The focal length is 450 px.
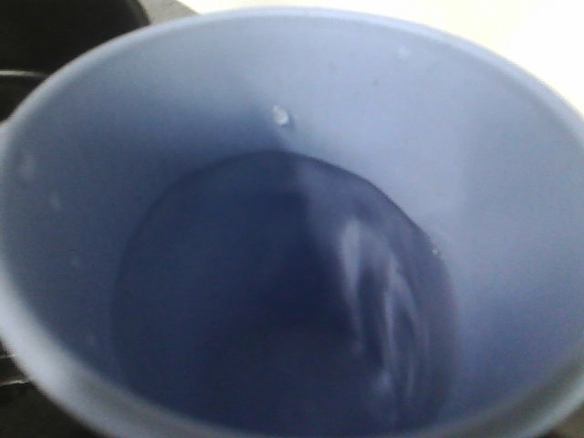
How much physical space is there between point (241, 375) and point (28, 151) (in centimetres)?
8.1

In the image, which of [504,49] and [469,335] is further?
[504,49]

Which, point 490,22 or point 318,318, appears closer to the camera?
point 318,318

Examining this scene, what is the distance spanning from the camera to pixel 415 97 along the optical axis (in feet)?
0.348

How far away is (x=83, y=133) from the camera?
9.1cm

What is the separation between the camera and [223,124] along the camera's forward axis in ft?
0.372

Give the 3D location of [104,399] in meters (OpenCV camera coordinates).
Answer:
(-0.024, 0.023, 0.056)

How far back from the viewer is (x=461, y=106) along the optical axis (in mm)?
101

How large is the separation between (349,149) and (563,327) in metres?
0.067

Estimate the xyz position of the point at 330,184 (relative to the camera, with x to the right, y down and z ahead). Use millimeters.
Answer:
(10, -7, 126)

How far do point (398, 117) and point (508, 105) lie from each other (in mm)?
25

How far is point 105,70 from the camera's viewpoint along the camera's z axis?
3.62 inches

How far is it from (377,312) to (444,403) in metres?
0.031

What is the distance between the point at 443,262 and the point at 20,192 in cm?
9.5

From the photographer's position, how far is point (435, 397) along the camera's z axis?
0.105 metres

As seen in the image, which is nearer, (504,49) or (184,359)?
(184,359)

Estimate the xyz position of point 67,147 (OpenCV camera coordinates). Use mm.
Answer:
(-45, -12, 89)

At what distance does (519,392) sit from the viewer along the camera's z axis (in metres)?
0.061

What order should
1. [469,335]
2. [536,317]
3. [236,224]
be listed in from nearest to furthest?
[536,317], [469,335], [236,224]

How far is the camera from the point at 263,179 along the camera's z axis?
125mm

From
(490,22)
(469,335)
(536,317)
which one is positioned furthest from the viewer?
(490,22)

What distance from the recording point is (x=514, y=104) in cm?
9.3

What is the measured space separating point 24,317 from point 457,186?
0.299 ft
